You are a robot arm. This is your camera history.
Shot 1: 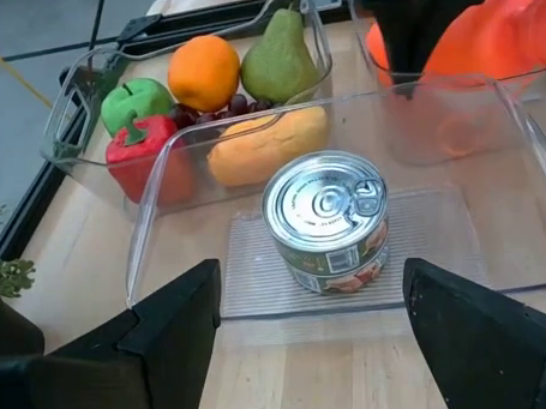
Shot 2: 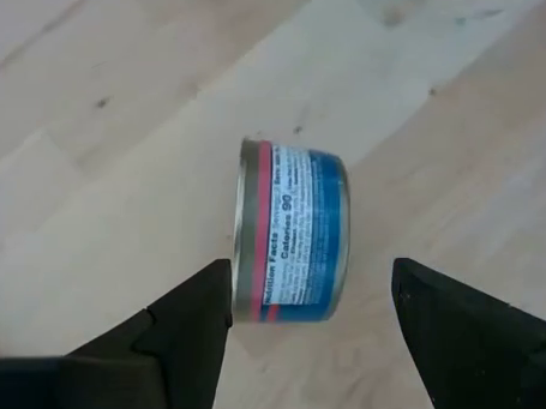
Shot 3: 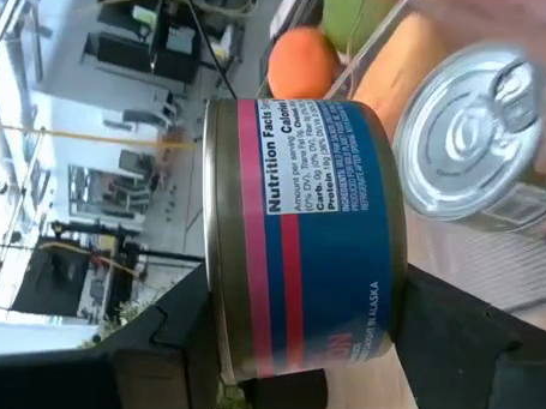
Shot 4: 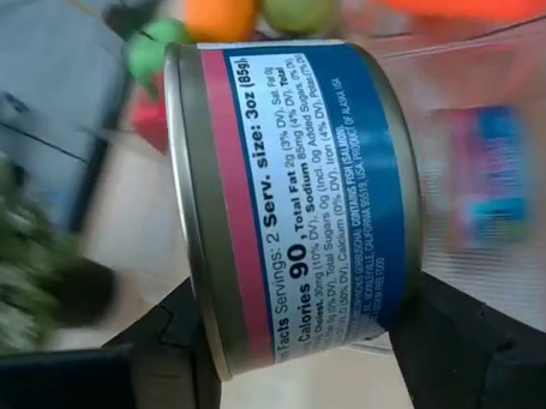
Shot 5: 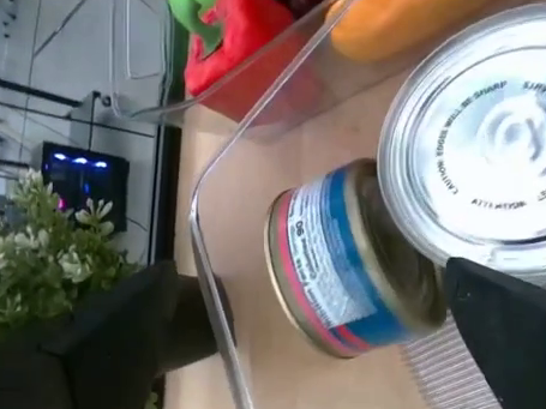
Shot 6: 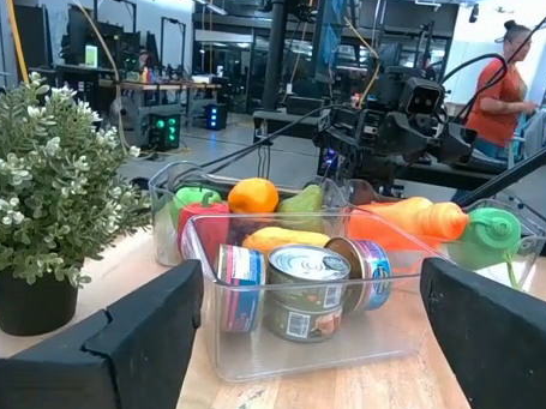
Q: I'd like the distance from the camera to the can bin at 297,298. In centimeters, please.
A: approx. 31.9 centimetres
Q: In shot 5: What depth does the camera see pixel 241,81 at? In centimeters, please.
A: approx. 23.1 centimetres
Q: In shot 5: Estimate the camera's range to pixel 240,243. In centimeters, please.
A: approx. 28.3 centimetres
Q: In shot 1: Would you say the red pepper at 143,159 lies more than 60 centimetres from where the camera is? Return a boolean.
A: false
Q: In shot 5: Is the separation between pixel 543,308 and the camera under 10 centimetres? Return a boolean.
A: true
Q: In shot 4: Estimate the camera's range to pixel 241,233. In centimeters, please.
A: approx. 6.8 centimetres
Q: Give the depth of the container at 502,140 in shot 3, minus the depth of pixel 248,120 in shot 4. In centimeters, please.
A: 9.8 centimetres
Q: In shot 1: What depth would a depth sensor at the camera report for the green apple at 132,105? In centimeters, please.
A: approx. 38.0 centimetres
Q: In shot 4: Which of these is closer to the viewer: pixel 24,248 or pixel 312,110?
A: pixel 312,110
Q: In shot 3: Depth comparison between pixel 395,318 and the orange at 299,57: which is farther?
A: the orange at 299,57
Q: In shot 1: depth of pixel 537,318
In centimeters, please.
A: approx. 6.8 centimetres
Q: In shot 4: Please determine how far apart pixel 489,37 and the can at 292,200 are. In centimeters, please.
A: approx. 31.3 centimetres
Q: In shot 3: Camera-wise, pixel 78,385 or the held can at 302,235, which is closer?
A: pixel 78,385
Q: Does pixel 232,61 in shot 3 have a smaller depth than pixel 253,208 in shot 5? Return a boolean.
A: false
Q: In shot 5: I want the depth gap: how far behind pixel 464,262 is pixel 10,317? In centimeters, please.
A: approx. 7.4 centimetres
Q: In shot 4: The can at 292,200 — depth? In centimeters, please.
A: approx. 6.9 centimetres
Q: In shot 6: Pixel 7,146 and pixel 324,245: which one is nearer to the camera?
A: pixel 7,146
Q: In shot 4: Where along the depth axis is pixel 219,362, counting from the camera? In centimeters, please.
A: approx. 7.6 centimetres
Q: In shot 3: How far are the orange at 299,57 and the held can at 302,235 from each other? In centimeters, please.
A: approx. 30.2 centimetres
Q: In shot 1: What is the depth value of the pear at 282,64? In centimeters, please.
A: approx. 37.1 centimetres
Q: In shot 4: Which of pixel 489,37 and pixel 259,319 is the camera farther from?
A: pixel 489,37
